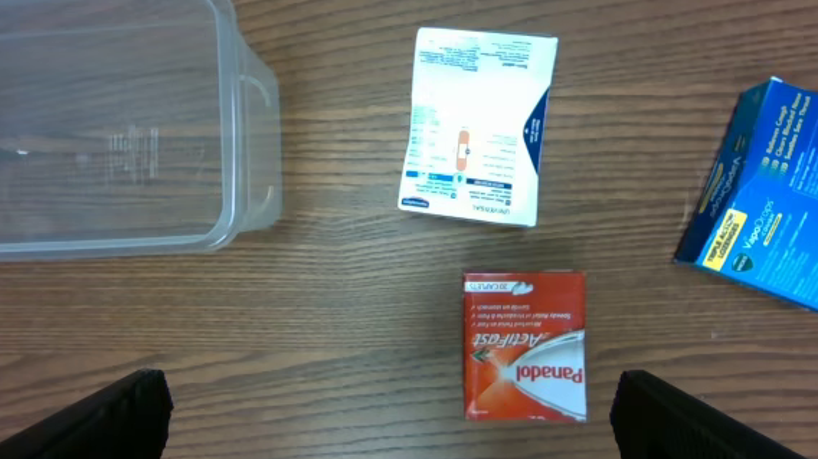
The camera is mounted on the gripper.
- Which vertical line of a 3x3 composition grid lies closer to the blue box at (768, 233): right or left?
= right
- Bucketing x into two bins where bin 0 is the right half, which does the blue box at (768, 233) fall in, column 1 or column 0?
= column 0
